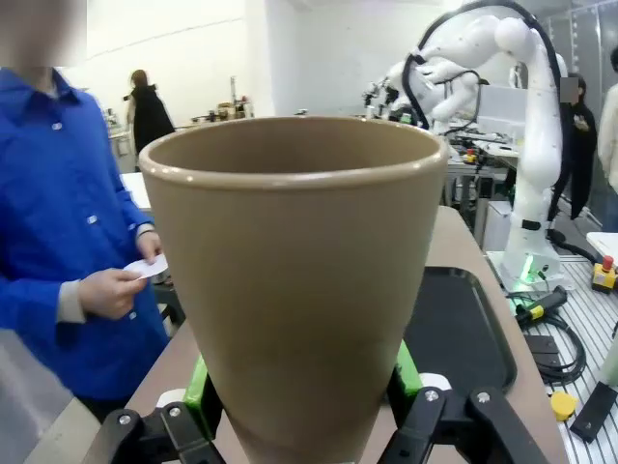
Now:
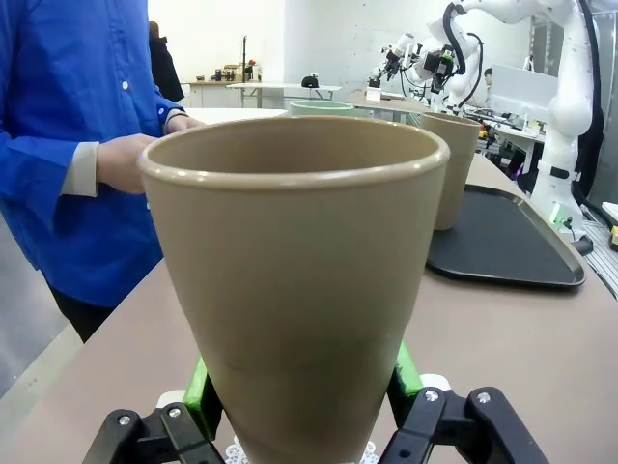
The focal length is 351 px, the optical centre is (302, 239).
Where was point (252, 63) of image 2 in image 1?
[244, 100]
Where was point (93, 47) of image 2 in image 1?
[56, 195]
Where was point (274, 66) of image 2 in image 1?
[264, 103]
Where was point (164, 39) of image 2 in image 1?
[153, 86]
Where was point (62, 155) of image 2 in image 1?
[50, 295]
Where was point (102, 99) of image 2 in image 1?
[75, 238]
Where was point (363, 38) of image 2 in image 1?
[351, 63]
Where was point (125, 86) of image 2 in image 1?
[92, 220]
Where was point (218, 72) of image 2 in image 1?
[212, 113]
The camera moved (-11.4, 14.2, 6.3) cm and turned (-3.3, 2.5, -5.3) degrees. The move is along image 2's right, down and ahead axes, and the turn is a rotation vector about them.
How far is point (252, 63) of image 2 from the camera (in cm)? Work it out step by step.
Same point in image 1: (244, 100)
Lens distortion: too large to triangulate
Estimated depth: about 419.5 cm
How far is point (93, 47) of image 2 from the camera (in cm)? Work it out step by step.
Same point in image 1: (56, 195)
Lens distortion: too large to triangulate
Estimated depth: about 39.9 cm
